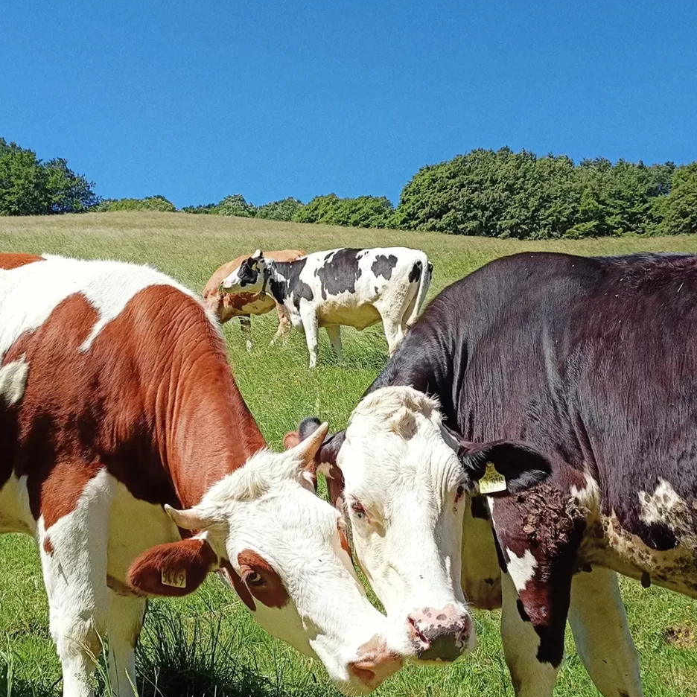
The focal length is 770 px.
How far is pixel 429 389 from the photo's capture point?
385 cm

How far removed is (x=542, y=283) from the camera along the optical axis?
381 cm

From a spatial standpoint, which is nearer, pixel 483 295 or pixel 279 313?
pixel 483 295

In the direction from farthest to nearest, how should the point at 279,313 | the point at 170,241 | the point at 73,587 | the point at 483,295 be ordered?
the point at 170,241 → the point at 279,313 → the point at 483,295 → the point at 73,587

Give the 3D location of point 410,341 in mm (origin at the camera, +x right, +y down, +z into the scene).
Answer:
(337, -38, 4147)

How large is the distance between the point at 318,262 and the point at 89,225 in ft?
122

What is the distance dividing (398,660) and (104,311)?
218 centimetres

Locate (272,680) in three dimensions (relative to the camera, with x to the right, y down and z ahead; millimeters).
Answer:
(-416, 1808, 4176)

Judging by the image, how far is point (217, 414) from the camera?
11.3ft

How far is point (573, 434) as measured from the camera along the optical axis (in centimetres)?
339

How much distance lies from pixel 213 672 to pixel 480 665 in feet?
5.60

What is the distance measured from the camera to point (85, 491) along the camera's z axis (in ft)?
11.1

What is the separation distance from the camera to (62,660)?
3402mm

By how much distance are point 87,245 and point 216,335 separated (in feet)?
103

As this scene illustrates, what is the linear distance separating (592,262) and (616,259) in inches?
4.6

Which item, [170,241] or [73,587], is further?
[170,241]

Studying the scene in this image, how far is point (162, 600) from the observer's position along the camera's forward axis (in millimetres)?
4989

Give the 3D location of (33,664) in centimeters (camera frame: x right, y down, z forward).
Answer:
(-174, 175, 424)

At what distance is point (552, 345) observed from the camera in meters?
3.56

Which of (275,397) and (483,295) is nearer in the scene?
(483,295)

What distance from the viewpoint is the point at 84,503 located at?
11.1 feet

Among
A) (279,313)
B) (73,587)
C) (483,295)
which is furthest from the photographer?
(279,313)

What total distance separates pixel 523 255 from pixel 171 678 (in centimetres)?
288
